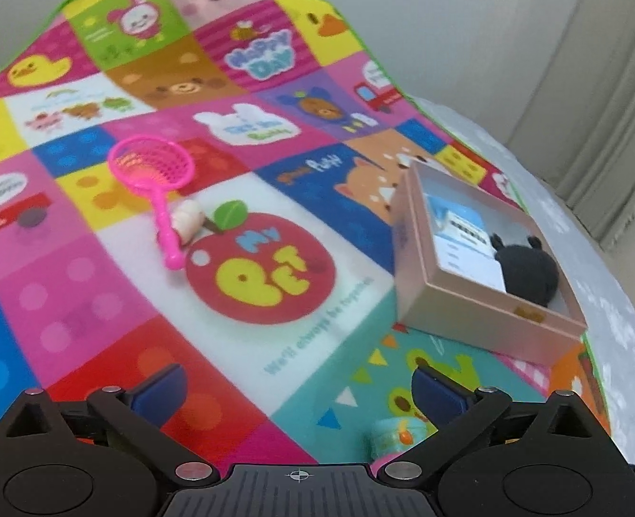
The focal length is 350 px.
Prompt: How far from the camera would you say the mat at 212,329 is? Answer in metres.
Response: Maybe 0.230 m.

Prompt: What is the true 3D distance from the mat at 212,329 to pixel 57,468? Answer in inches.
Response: ~7.3 in

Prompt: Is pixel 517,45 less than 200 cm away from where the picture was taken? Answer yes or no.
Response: Yes.

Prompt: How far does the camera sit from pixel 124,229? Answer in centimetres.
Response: Looks like 26.5 cm.

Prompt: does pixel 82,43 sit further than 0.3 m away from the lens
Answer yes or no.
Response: Yes.

